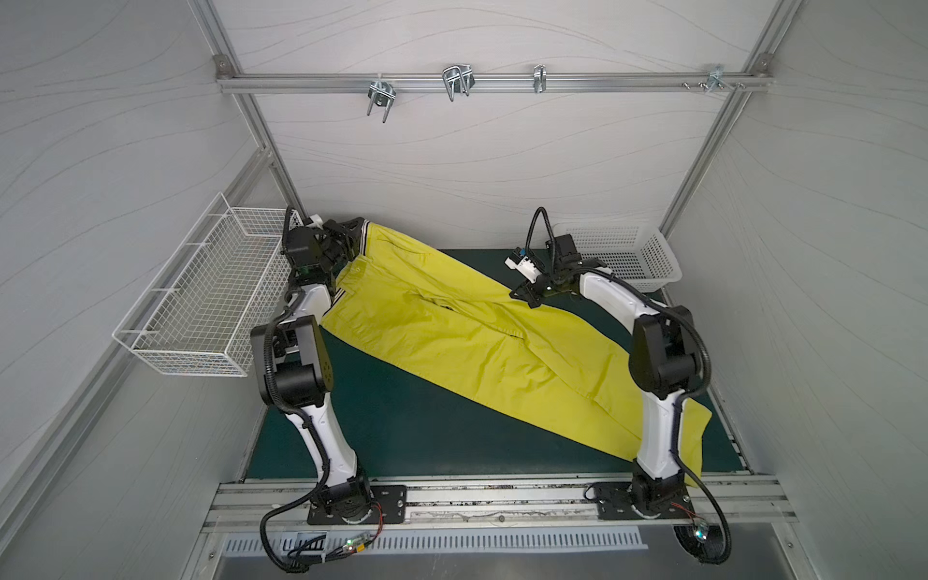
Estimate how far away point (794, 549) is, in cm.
70.7
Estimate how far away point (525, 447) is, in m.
0.828
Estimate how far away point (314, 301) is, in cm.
66.6
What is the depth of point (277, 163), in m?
0.968
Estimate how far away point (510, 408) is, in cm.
90.5
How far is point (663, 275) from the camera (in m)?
1.094
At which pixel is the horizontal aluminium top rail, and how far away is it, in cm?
(687, 79), 79.6 cm
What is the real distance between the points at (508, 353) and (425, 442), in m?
0.314
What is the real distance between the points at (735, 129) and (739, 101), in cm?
7.6
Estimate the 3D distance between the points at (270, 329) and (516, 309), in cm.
67.7
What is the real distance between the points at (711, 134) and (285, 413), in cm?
116.2
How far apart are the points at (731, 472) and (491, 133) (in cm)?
99.1
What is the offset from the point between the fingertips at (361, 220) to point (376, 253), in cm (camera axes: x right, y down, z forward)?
3.2, 8.3, 2.8
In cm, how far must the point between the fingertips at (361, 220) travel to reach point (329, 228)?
10.9
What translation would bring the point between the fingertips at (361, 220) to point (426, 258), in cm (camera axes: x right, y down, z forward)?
16.5, 9.7, 1.3
